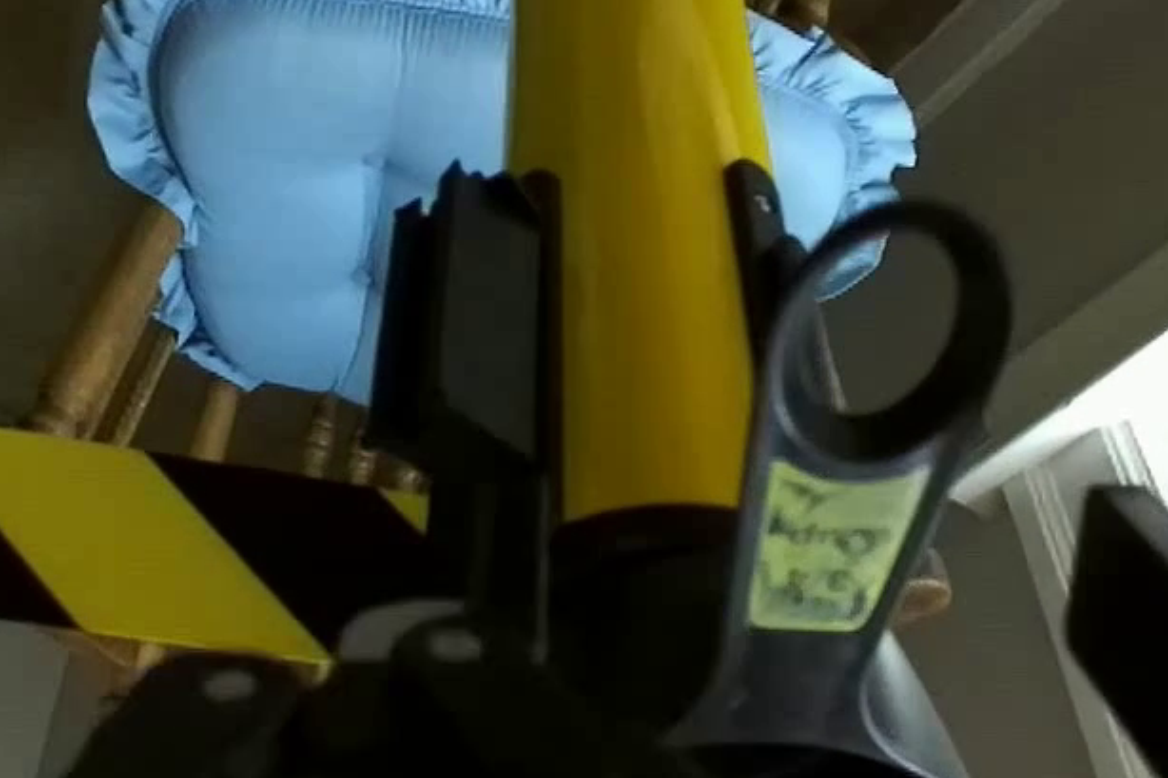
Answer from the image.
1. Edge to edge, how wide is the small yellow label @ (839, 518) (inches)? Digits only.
0.6
